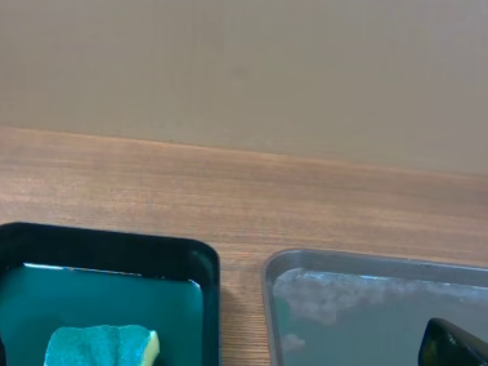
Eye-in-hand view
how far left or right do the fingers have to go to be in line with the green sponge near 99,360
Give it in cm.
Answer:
Left: 7 cm.
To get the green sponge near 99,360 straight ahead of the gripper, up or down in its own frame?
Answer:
Down.
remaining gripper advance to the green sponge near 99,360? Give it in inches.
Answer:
4 in.
